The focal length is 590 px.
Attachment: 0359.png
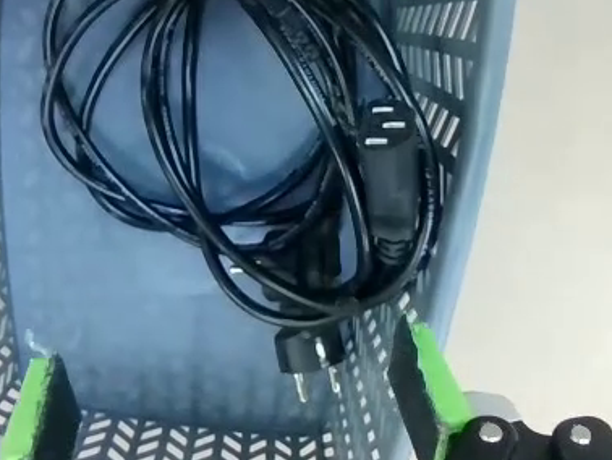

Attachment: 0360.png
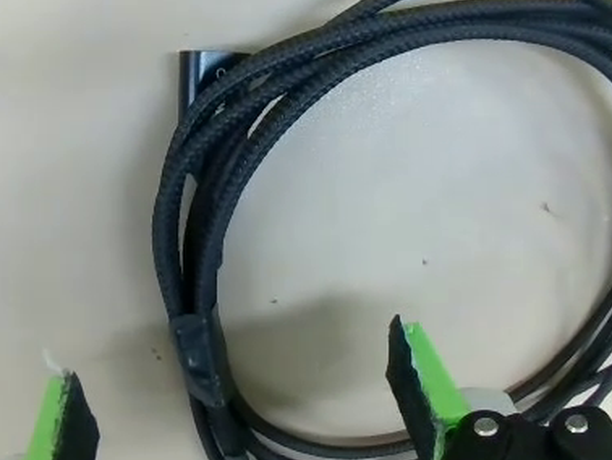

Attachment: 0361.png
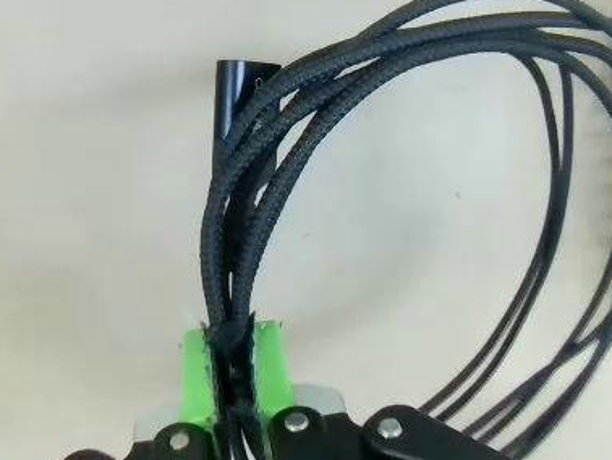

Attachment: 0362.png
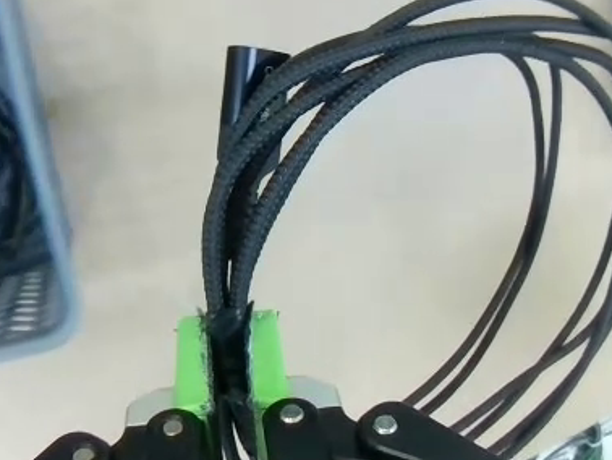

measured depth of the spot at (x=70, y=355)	38 cm.
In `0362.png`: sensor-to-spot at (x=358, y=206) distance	42 cm.
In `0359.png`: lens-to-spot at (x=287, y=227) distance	30 cm.
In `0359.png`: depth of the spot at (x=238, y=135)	29 cm.
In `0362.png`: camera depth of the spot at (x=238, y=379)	15 cm.
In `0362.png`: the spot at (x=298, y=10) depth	38 cm.
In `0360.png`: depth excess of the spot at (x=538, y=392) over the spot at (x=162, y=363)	3 cm.
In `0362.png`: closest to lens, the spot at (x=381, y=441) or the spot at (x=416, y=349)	The spot at (x=381, y=441).
